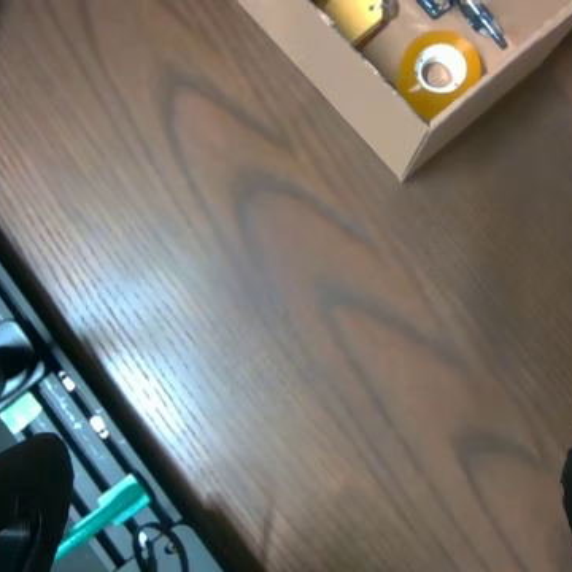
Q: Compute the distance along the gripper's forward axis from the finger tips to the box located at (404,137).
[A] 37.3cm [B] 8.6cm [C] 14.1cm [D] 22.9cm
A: D
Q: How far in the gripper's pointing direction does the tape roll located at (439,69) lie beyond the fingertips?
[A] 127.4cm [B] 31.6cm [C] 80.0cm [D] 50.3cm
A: B
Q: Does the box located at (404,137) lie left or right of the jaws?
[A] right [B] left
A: A
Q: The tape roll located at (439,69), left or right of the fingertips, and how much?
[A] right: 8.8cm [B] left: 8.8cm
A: A
